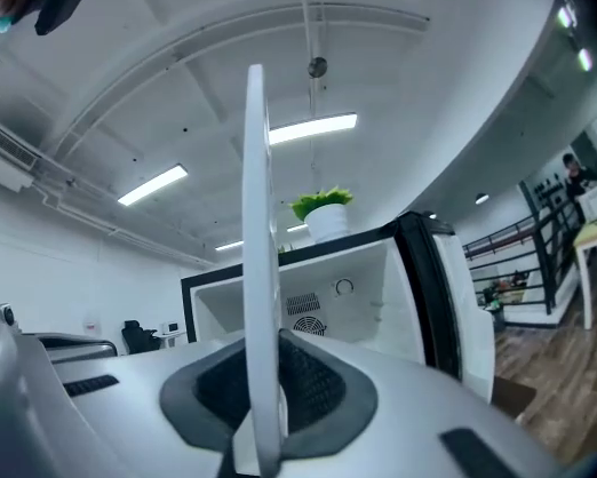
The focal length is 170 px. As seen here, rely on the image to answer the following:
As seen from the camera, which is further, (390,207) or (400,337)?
(390,207)

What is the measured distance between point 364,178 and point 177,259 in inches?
221.37

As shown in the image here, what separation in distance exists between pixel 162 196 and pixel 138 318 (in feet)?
8.709

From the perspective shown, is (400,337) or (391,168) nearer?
(400,337)

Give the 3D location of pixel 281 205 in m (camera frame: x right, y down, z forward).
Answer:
(-0.451, -0.945, 4.765)

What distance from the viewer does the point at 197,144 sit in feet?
7.504

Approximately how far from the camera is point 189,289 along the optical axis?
27.8 cm

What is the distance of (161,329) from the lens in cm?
274.6

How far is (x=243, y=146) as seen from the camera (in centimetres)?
266.8

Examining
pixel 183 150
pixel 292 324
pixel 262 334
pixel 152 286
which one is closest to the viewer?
pixel 262 334

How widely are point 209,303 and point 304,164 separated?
3618 millimetres

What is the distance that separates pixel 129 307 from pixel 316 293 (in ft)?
13.062

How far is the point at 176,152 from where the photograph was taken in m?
2.242

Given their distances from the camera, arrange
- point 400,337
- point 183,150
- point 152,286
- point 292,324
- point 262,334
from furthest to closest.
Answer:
point 152,286 > point 183,150 > point 292,324 > point 400,337 > point 262,334

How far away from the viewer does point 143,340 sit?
2184 mm

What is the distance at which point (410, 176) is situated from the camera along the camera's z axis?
9.489ft

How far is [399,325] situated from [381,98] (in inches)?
134.00

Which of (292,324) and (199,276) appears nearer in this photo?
(199,276)

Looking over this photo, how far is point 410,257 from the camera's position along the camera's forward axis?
0.255 m

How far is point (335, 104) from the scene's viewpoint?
2.343 meters

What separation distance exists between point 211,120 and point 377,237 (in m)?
2.779

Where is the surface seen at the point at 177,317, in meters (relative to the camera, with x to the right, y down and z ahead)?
(-3.000, 1.994, 3.473)

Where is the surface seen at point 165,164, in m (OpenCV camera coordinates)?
(-2.249, -1.336, 2.331)
